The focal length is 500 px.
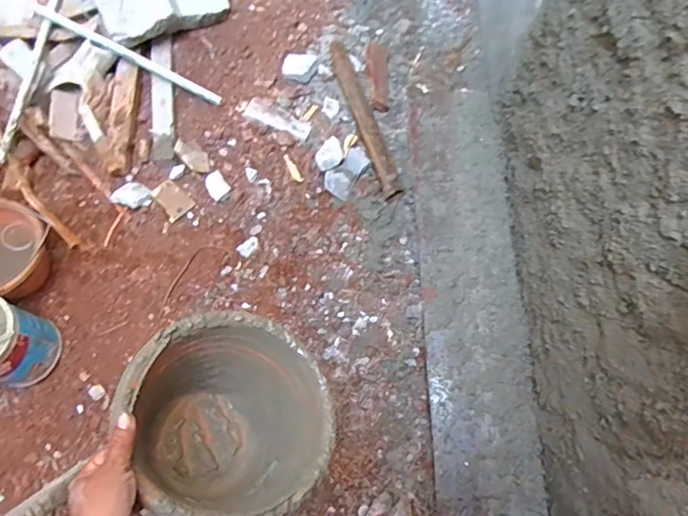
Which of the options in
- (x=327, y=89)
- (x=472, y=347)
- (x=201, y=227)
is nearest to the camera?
(x=472, y=347)

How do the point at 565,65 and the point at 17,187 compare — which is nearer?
the point at 565,65

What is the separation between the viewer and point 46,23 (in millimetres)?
1633

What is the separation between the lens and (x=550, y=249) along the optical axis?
112.6 cm

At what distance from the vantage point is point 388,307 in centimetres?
140.5

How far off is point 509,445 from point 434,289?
437 millimetres

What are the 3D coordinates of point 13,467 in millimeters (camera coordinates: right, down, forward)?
(-858, 545, 1283)

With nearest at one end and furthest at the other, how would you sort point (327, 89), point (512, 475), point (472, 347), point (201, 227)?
point (512, 475) → point (472, 347) → point (201, 227) → point (327, 89)

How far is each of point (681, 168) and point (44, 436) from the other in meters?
1.506

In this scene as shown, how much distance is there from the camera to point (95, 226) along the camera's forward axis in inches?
58.96

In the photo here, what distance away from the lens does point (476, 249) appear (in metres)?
1.401

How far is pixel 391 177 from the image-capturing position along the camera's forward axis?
148.6cm

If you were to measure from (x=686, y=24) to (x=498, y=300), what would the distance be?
79.5 centimetres

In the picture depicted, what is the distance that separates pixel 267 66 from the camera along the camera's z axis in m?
1.708

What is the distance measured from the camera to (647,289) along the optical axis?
746mm

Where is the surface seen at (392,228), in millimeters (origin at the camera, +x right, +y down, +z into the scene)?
(143, -84, 1476)

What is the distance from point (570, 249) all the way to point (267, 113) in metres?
1.002

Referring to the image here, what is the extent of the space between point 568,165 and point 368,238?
1.956 ft

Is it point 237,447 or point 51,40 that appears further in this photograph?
point 51,40

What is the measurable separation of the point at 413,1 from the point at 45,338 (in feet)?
5.137

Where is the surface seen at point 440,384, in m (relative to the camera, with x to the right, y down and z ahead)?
(0.248, 0.324, 1.264)

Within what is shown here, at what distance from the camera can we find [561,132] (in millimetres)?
1072

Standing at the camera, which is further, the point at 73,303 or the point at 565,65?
the point at 73,303
